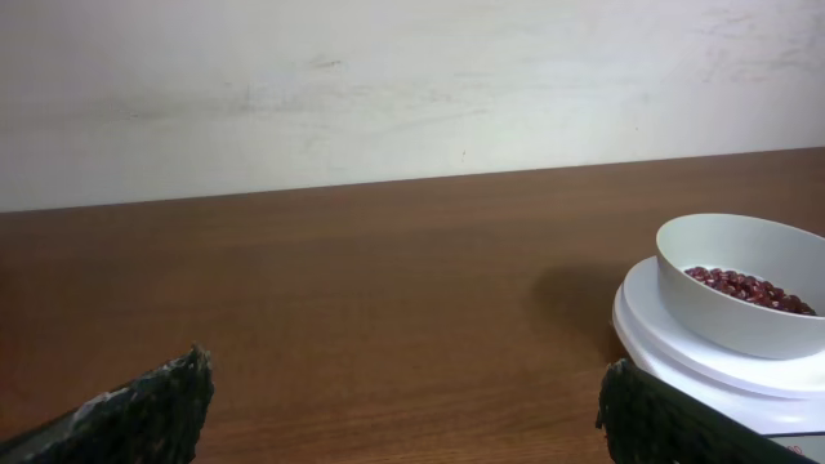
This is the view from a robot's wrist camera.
Input: How far must the arm move sideways so the gripper is aligned with the scale near (766, 392)?
A: left 215 mm
B: right 215 mm
Output: B
Input: What depth would a depth sensor at the camera report for the scale near (766, 392)?
A: 252 mm
B: 407 mm
Output: A
Input: left/right distance from the fingertips to the bowl near (763, 249)
A: left 265 mm
B: right 265 mm
Output: B
Input: how far do I still have to push forward to be even with the bowl near (763, 249)
A: 71 mm
B: 206 mm
C: 121 mm
Output: B
